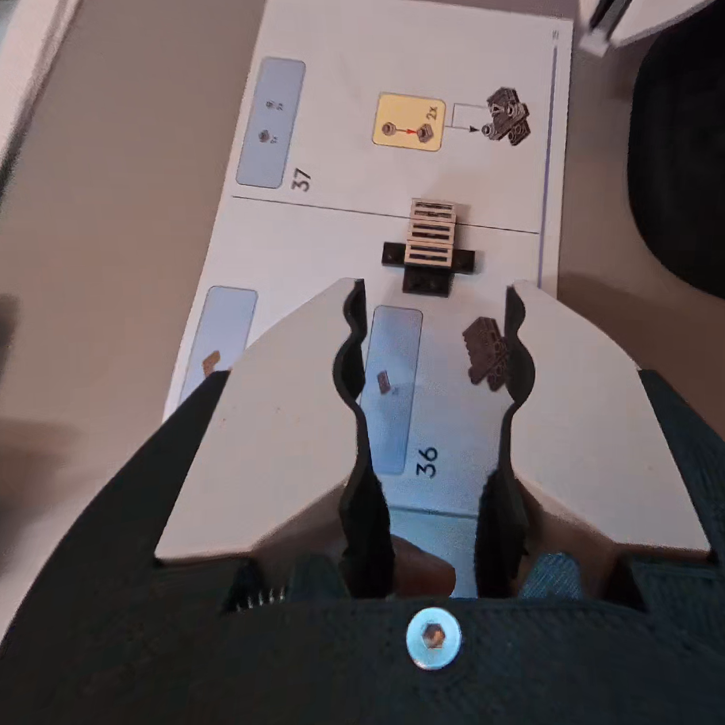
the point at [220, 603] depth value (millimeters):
63
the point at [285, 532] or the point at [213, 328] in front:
point at [285, 532]
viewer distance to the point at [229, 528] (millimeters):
70
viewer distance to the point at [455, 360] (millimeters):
158
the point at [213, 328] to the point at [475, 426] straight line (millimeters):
96
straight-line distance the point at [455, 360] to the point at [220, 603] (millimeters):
111
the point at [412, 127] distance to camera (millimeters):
171
